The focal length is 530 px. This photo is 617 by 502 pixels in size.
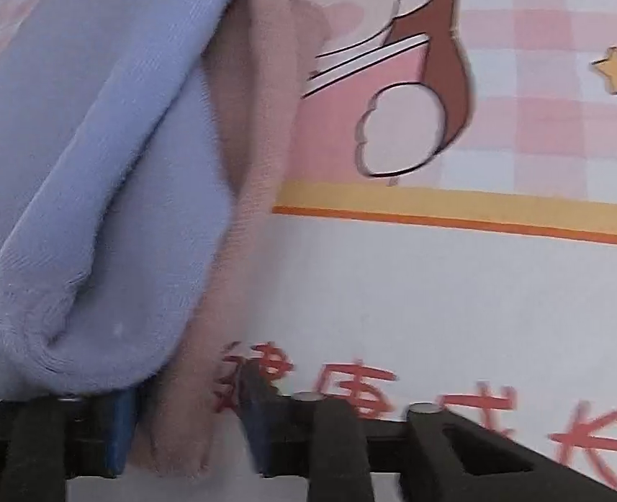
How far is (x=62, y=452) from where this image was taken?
70mm

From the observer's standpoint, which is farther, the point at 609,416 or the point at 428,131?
the point at 428,131

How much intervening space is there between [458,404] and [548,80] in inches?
4.96

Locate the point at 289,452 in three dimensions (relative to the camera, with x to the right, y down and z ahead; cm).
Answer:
(-0.2, 3.6, 9.3)

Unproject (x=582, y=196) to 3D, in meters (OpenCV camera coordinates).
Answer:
(0.094, -0.017, 0.164)

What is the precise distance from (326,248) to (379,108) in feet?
0.209

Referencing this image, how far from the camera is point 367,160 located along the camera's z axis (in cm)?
19.9

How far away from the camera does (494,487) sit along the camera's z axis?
0.067 meters

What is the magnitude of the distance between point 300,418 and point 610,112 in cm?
15.9

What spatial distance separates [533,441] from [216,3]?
0.182 meters

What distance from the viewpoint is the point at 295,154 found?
212 mm

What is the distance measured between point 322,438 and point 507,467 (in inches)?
1.26

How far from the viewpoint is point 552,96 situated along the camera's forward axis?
185 mm

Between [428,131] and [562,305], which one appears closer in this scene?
[562,305]

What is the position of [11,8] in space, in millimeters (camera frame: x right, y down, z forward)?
(-274, -239, 422)

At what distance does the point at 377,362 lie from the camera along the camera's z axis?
162 millimetres

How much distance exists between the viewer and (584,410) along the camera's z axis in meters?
0.135

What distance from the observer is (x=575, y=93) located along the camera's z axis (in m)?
0.181

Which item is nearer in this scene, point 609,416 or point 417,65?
point 609,416

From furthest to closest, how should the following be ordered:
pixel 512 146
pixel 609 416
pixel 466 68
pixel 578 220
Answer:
pixel 466 68
pixel 512 146
pixel 578 220
pixel 609 416

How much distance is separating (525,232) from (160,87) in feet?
0.422

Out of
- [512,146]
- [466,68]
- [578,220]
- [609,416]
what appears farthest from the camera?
[466,68]

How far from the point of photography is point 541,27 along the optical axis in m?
0.201
